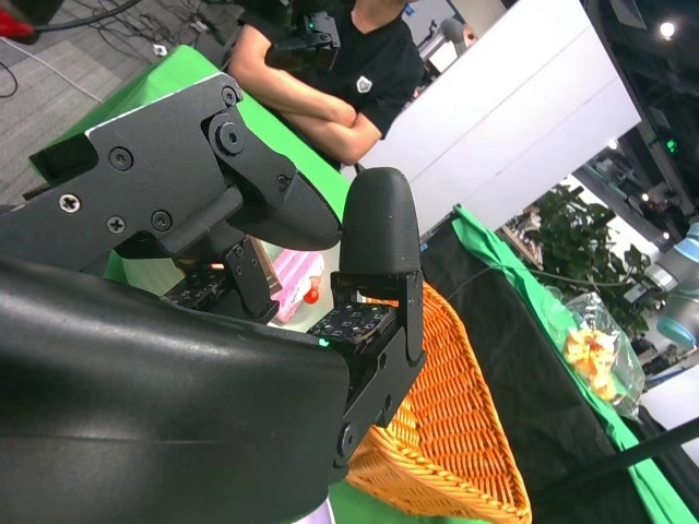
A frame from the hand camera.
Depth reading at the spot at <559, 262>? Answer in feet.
The camera is separated from the spot at <559, 262> by 14.0ft.
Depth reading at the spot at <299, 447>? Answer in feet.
The camera is separated from the spot at <299, 447> by 0.3ft.
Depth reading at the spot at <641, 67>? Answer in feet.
The camera is separated from the spot at <641, 67> by 15.1ft.
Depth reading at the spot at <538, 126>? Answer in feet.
The camera is separated from the spot at <538, 126> by 8.1ft.
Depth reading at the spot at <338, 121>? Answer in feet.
The camera is separated from the spot at <338, 121> by 3.4ft.
